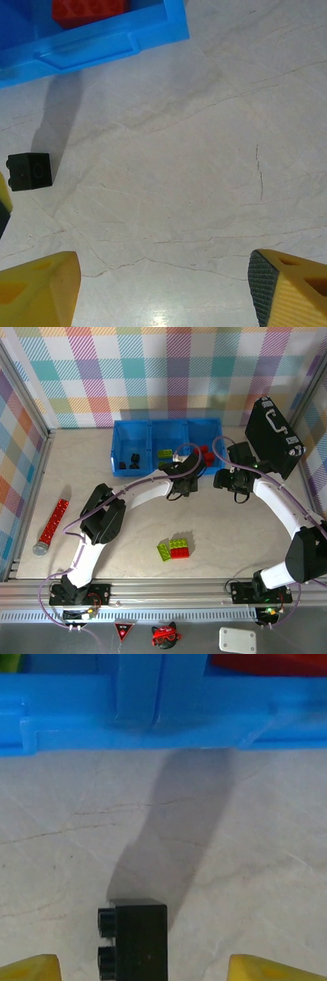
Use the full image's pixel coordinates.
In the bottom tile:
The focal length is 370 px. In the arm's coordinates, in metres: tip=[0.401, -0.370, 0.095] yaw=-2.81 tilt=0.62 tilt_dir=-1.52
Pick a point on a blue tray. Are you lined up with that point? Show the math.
Blue tray: at (128, 705)
Where the gripper would land if it went straight down: (121, 950)
Gap right in the picture ≈ -0.002 m
Gap up in the picture ≈ 0.077 m
Picture right, in the arm's axes = (cos(yaw), sin(yaw)) = (cos(-2.81), sin(-2.81)) = (-0.946, -0.326)
Picture up, in the arm's axes = (-sin(yaw), cos(yaw)) = (0.326, -0.946)
Move = gap right × picture right + gap up × picture up = -0.002 × (-0.946, -0.326) + 0.077 × (0.326, -0.946) = (0.027, -0.072) m
Target = tip + move = (0.401, -0.370) + (0.027, -0.072) = (0.428, -0.442) m
Distance to move = √(0.027² + (-0.072)²) = 0.077 m
Lined up (within 0.02 m)? 0.077 ≥ 0.02, so no
